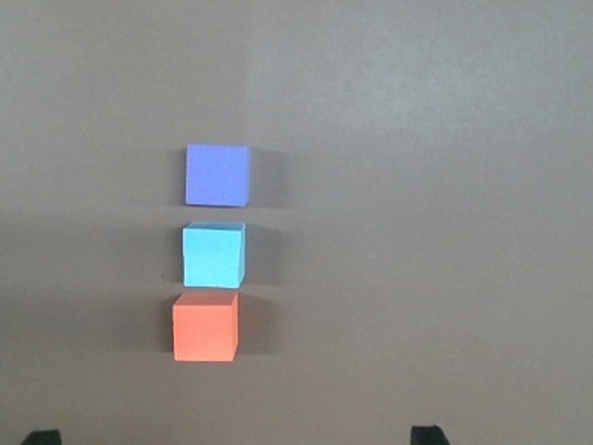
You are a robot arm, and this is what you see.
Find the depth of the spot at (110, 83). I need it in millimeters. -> 639mm
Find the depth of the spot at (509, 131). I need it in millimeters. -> 644mm
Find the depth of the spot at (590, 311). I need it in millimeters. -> 671mm
